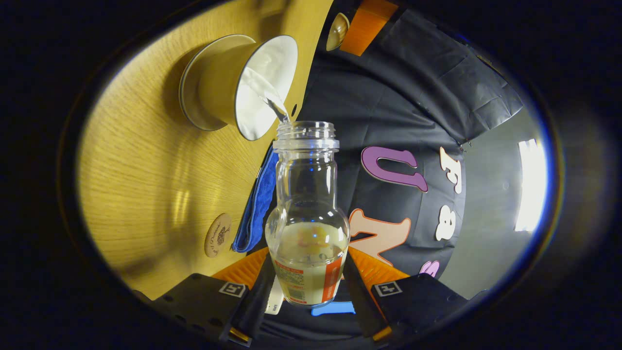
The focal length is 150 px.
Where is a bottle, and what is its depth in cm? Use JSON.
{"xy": [307, 214], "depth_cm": 8.2}
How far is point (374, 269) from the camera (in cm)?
8.6
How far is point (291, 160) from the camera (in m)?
0.080
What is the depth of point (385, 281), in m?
0.069
